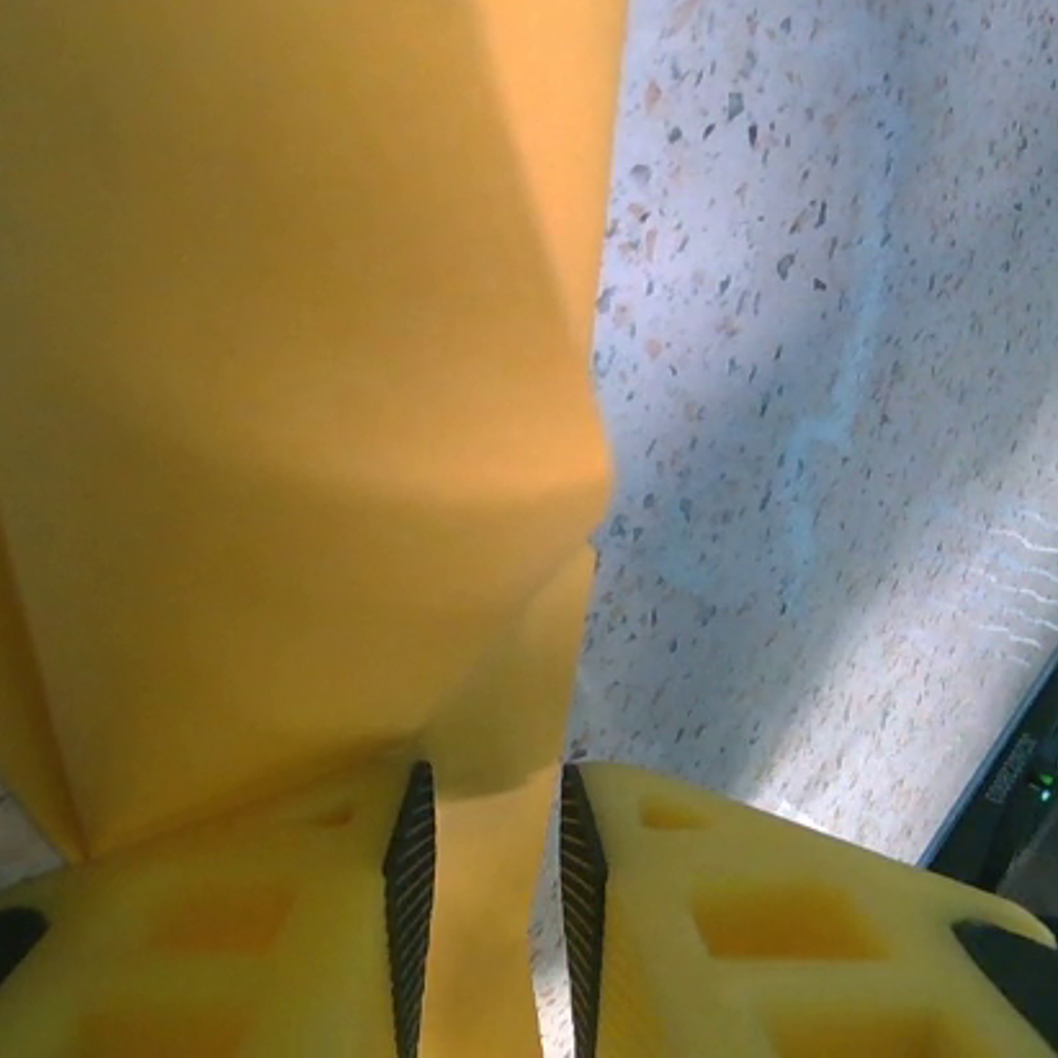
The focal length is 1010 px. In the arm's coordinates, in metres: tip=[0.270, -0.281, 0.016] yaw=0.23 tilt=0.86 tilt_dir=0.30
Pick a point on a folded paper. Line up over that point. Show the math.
Folded paper: at (227, 287)
Where the gripper would land: (434, 767)
Gap right in the image ≈ -0.017 m
Gap up in the image ≈ 0.052 m
Image right, in the arm's axes = (cos(yaw), sin(yaw)) = (cos(0.23), sin(0.23)) = (0.974, 0.228)
Image up, in the arm's axes = (-sin(yaw), cos(yaw)) = (-0.228, 0.974)
Move = gap right · image right + gap up · image up = -0.017 · (0.974, 0.228) + 0.052 · (-0.228, 0.974) = (-0.028, 0.047) m
New position = tip + move = (0.270, -0.281) + (-0.028, 0.047) = (0.242, -0.234) m
Distance to move = √((-0.028)² + 0.047²) = 0.055 m
Lined up to begin with (within 0.02 m)? 0.055 ≥ 0.02, so no
